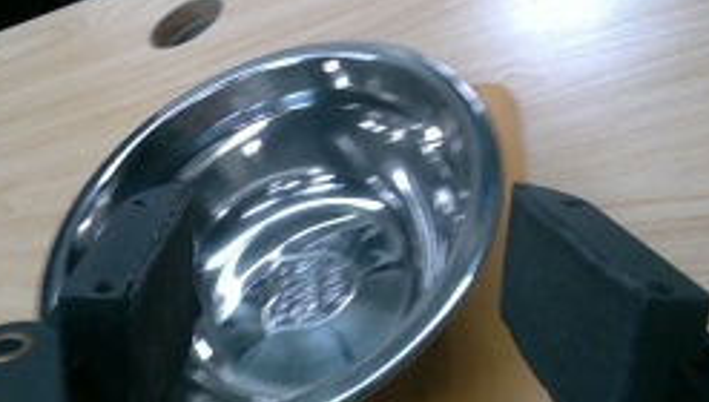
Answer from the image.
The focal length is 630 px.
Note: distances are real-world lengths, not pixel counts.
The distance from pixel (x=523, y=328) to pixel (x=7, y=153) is 33 cm.
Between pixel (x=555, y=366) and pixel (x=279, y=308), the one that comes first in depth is pixel (x=555, y=366).
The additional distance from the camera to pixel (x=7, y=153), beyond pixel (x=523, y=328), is 24 cm.
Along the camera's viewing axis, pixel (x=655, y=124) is 21 cm out.
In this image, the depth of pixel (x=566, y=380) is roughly 9 cm.
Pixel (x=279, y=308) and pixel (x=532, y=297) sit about 11 cm from each other.
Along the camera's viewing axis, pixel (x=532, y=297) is 10 cm out.
